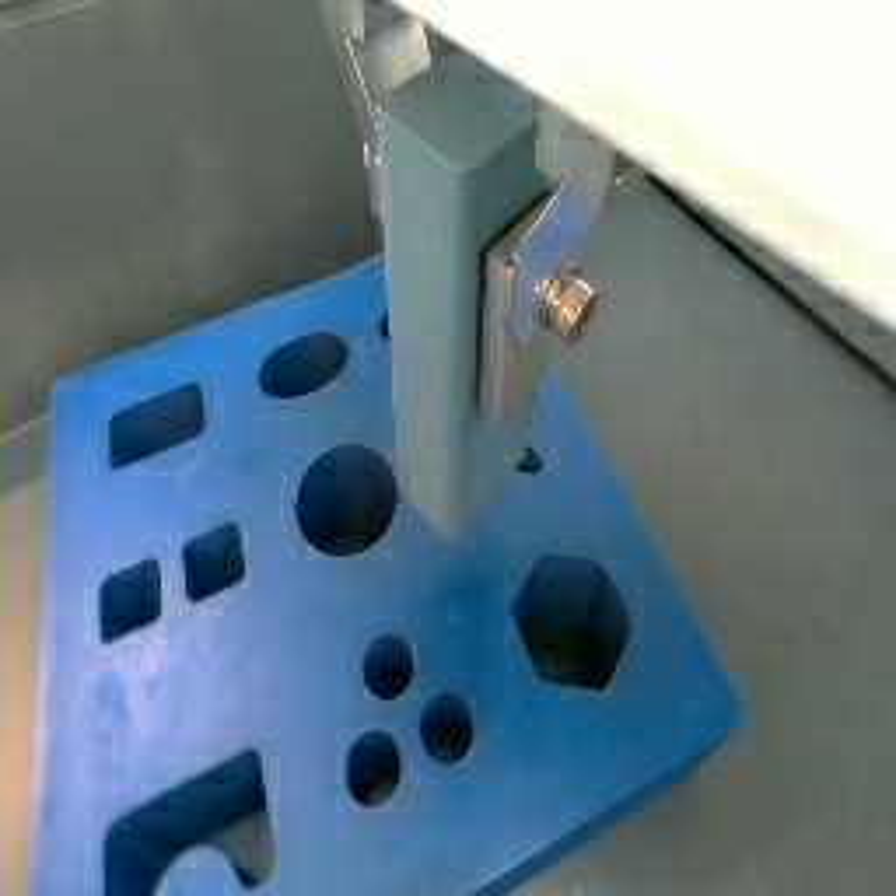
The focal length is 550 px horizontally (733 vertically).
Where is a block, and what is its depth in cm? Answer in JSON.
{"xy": [264, 670], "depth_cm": 19.5}
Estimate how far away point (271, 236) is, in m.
0.347
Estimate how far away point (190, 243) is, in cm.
32.7
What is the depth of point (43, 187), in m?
0.285
